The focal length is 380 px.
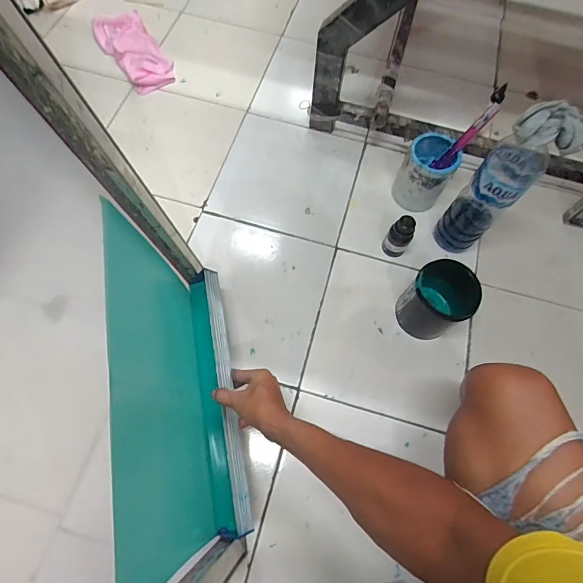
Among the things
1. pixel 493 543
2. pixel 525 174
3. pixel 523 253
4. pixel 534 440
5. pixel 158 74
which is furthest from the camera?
pixel 158 74

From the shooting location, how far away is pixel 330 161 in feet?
2.910

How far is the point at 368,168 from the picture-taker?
87.6 centimetres

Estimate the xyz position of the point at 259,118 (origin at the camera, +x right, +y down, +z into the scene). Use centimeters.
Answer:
(-7.7, -42.3, 92.2)

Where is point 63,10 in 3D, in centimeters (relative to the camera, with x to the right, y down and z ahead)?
(-60.5, -74.6, 99.6)

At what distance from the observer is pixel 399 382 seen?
716 mm

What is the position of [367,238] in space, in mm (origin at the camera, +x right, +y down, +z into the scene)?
(163, -114, 812)

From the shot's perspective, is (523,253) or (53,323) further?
(523,253)

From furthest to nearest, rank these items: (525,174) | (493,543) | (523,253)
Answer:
(523,253)
(525,174)
(493,543)

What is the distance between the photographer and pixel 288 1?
1.065 m

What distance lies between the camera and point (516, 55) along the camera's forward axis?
43.08 inches

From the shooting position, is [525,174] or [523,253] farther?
[523,253]

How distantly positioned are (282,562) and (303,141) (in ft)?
2.741

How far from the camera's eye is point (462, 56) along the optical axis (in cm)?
99.1

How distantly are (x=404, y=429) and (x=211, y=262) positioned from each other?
47.8 centimetres

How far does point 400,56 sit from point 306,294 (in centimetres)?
61.3

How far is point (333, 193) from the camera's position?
0.856 meters

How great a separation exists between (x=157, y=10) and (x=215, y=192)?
0.611 meters

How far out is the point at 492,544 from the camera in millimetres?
321

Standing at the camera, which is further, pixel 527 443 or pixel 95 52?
pixel 95 52

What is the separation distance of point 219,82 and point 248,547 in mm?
991

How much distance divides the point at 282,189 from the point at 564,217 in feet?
2.152

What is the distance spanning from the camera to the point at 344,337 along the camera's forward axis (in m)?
0.734
